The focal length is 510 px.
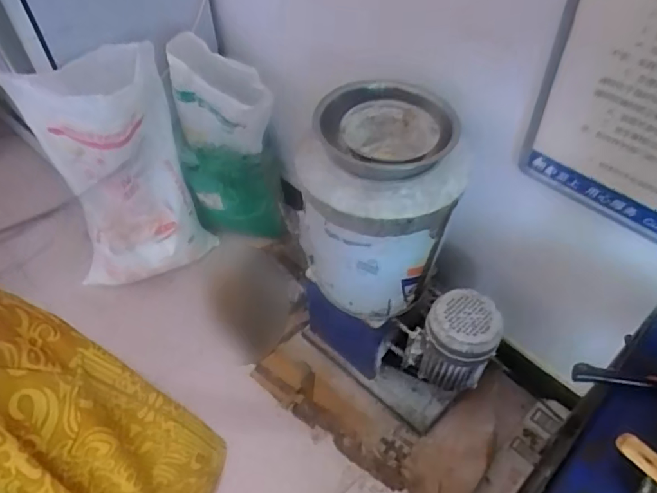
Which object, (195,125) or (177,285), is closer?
(195,125)

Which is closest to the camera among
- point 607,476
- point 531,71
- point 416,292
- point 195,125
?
point 607,476

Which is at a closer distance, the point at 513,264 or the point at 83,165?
the point at 513,264

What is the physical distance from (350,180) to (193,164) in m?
0.825

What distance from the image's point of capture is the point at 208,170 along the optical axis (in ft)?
5.377

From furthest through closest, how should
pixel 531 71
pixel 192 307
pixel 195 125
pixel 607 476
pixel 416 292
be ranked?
pixel 192 307 → pixel 195 125 → pixel 416 292 → pixel 531 71 → pixel 607 476

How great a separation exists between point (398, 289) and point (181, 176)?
0.857 metres

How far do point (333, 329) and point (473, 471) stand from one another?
495mm

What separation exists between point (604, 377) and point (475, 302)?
0.406m

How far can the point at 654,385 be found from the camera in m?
0.741

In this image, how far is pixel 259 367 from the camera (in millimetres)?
1560

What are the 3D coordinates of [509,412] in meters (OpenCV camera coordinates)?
(0.495, 0.452, 1.387)

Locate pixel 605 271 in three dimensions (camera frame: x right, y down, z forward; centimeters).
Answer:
(58.4, 5.4, 107.5)

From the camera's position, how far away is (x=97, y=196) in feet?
5.044

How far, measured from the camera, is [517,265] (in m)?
1.228

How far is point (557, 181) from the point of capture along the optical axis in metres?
0.983

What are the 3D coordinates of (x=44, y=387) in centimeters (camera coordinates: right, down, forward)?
(-12.2, 6.0, 21.8)

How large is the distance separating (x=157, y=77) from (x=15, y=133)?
3.885 feet

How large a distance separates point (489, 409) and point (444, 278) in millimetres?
390

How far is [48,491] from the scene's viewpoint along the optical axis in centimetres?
20.7

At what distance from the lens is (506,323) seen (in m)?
1.310

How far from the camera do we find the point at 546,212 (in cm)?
107.3
